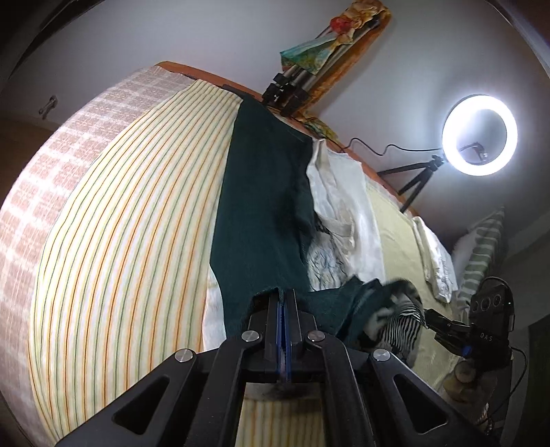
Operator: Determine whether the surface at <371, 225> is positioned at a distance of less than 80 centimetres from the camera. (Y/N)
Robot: Y
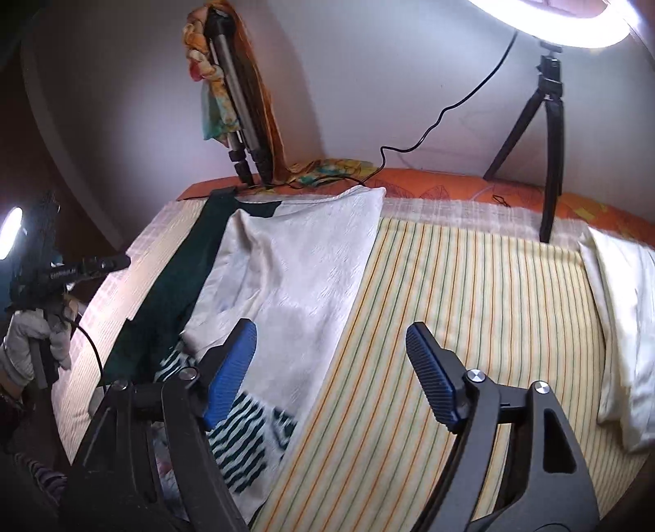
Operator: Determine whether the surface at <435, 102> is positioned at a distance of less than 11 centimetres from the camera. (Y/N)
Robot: N
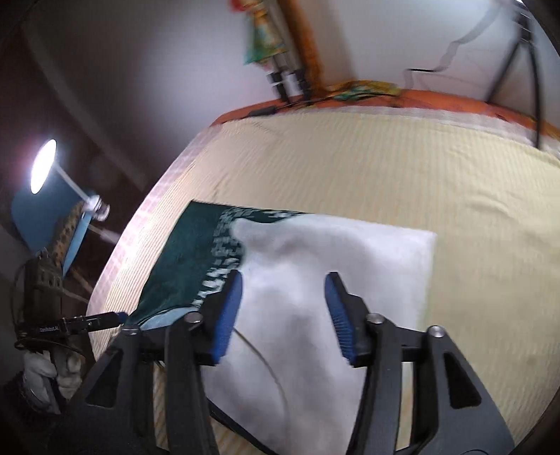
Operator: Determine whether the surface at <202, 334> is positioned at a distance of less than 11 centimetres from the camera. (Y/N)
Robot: Y
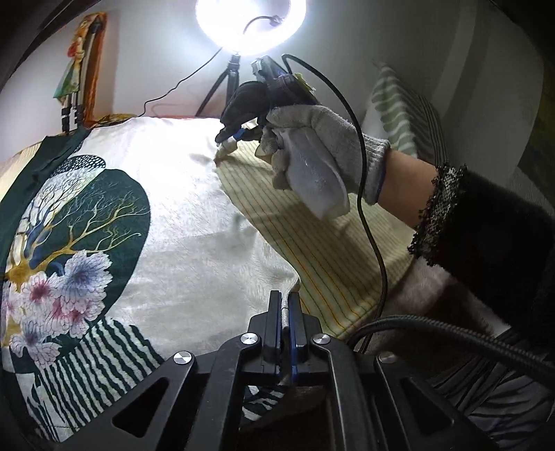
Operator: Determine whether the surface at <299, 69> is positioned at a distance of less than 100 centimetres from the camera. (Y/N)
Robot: Y
